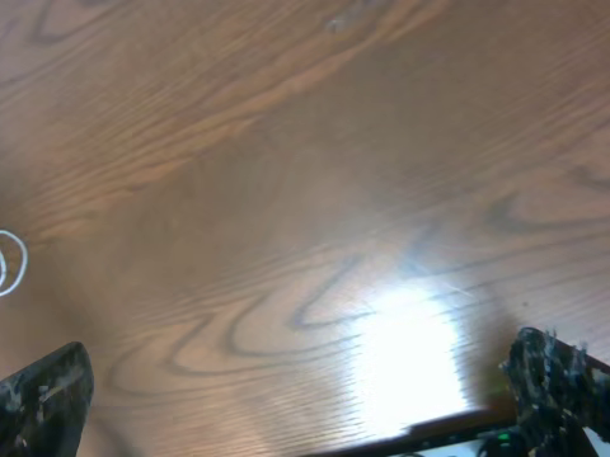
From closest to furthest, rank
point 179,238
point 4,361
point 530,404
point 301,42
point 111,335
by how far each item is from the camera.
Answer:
point 530,404
point 301,42
point 179,238
point 111,335
point 4,361

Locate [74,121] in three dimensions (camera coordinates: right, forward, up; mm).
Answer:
(-305, 532, 142)

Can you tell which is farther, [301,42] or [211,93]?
[211,93]

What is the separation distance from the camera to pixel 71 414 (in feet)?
0.280

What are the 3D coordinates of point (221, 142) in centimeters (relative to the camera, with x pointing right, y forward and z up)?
(-9.6, 47.1, 9.9)

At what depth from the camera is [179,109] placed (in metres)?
0.482

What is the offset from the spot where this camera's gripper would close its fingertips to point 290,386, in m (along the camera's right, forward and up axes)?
(-0.014, 0.393, -0.153)

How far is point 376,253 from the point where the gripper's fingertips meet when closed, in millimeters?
348

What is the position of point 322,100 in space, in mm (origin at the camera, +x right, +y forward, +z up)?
(18, 429, 133)

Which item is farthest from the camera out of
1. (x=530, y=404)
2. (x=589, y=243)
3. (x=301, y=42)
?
(x=301, y=42)

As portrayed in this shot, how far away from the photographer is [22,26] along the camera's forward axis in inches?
21.16

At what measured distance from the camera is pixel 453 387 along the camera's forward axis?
1.410 ft

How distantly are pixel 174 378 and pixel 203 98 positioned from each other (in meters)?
0.361

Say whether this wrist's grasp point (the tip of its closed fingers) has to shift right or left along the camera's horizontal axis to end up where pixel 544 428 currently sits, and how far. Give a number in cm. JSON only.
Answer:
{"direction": "right", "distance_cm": 5.3}

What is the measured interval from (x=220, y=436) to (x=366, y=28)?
0.512m

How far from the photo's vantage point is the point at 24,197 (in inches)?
22.72

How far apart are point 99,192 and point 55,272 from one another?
0.487ft

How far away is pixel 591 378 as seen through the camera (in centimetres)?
7.2

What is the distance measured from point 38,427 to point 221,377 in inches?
18.30

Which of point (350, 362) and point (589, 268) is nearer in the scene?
point (589, 268)

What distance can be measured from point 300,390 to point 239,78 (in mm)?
365

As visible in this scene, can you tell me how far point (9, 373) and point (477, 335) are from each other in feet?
2.280

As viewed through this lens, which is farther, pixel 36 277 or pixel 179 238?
pixel 36 277

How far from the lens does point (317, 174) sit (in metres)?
0.442

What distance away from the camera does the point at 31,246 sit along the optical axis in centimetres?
58.7

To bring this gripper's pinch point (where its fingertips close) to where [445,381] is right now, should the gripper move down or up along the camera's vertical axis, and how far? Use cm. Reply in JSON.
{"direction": "down", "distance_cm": 12.4}

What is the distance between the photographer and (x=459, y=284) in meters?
0.413
